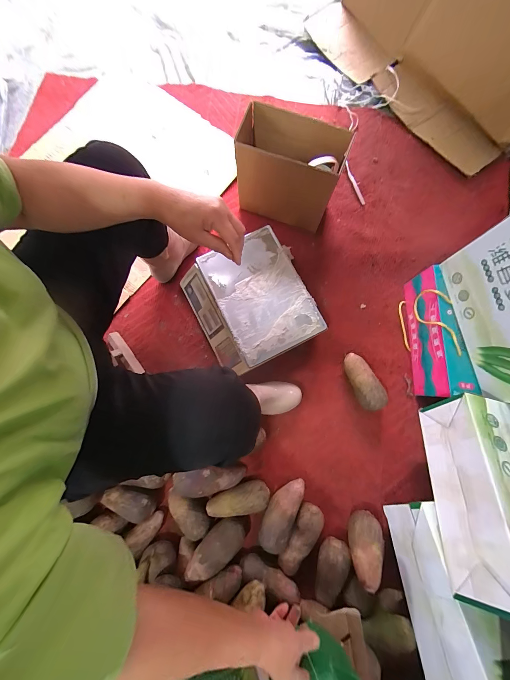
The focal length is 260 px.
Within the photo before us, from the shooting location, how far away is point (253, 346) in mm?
662

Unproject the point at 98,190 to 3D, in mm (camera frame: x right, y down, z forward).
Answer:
(-197, -188, 322)

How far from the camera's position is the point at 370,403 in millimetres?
674

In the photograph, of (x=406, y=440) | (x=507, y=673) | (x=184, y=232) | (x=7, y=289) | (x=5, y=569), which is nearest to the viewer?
(x=5, y=569)

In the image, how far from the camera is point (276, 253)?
70.5 cm

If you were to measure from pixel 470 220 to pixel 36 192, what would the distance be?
1.128m

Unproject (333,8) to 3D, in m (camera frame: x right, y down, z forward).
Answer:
(0.283, -1.189, 0.920)

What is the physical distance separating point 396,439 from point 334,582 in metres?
0.377

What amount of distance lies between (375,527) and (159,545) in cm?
53.2

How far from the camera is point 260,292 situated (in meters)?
0.689

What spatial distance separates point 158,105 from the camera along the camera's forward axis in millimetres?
936

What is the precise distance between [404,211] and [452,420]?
660mm

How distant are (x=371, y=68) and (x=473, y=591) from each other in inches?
61.22

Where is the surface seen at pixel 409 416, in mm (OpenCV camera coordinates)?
(433, 214, 719)

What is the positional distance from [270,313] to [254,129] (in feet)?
1.558

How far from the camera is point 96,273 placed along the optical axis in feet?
1.601

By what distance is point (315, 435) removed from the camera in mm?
725

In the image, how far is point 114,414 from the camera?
1.146ft

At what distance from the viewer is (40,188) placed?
0.312 meters

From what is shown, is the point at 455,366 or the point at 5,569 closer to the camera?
the point at 5,569

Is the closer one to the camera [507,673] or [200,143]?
[507,673]

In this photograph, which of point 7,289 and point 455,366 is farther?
point 455,366

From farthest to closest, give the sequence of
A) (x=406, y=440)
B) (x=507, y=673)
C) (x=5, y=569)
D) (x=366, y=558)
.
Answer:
(x=406, y=440), (x=366, y=558), (x=507, y=673), (x=5, y=569)
